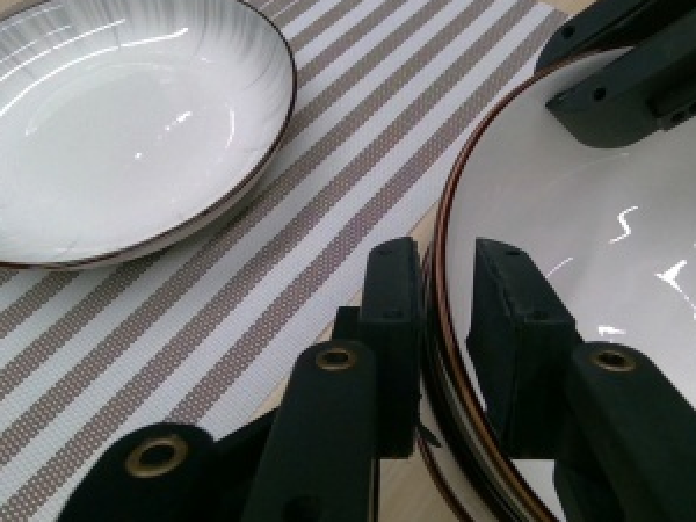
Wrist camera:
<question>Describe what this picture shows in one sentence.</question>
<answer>A black gripper holds the rim of white, brown-edged dishware on the right, while another white dish with a dark rim sits on a striped mat at the left.</answer>
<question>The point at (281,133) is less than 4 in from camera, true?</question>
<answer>no</answer>
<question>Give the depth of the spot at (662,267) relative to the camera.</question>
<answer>5.8 in</answer>
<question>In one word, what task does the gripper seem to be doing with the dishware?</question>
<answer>Stacking</answer>
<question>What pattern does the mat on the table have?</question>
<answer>It has alternating white and brownish-grey stripes.</answer>
